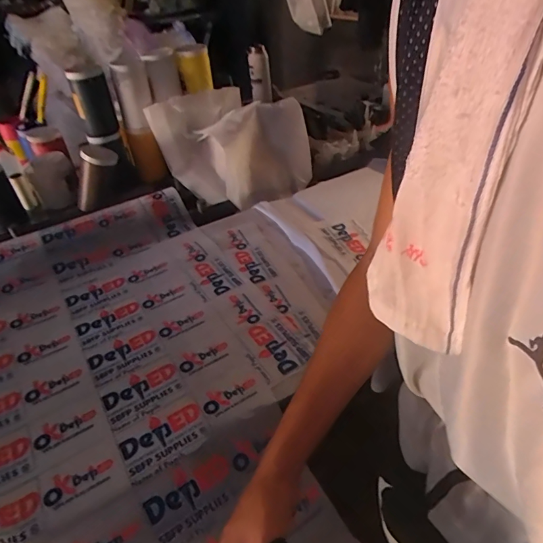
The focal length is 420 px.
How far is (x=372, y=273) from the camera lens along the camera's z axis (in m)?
0.370

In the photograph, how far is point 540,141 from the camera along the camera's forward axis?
0.690ft

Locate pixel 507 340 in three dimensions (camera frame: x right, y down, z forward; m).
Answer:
(0.160, 0.047, 0.282)

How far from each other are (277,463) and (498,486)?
0.656 ft

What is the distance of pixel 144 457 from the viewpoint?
60.5 centimetres

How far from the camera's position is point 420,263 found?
310mm

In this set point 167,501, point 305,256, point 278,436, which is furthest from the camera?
point 305,256

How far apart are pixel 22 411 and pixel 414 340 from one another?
651 mm

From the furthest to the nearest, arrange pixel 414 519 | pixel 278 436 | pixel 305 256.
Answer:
1. pixel 305 256
2. pixel 414 519
3. pixel 278 436

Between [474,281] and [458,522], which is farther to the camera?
[458,522]

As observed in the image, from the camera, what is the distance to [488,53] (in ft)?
0.666

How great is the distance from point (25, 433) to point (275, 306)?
472mm

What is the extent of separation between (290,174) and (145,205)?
0.424 meters

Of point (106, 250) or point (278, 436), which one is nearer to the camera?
point (278, 436)

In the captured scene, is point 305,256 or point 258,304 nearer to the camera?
point 258,304

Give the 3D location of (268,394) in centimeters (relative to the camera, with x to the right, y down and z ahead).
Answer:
(-0.5, 20.2, 68.1)

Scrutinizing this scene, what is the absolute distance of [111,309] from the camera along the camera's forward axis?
0.864 m

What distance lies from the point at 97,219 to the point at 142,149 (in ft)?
1.264

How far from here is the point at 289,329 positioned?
2.577 feet

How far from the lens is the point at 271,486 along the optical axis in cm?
41.1

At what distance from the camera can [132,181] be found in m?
1.313

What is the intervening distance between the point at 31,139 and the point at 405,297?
4.456 feet

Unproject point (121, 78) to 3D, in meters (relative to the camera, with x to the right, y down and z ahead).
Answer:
(-0.410, -0.530, 1.140)
